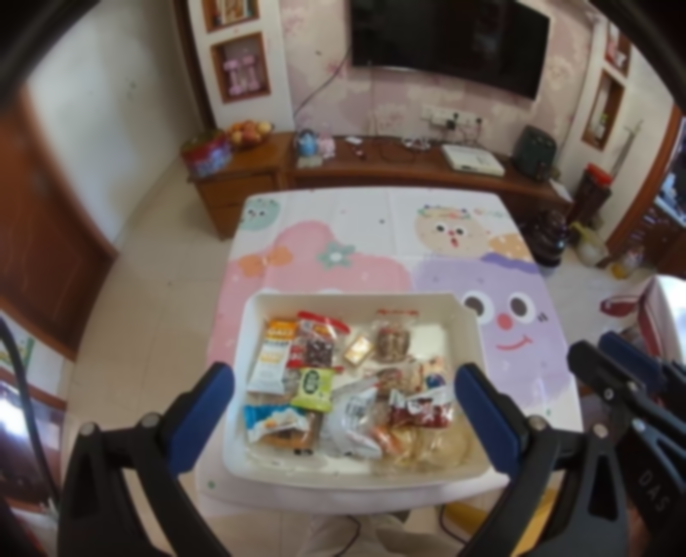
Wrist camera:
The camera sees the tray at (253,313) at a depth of thirty-six centimetres.
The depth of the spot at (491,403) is seven centimetres.
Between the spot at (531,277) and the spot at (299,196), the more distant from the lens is the spot at (299,196).
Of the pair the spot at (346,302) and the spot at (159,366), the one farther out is the spot at (159,366).
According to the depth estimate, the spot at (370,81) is one hundred eight centimetres from the camera.
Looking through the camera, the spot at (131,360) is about one hundred four centimetres away.
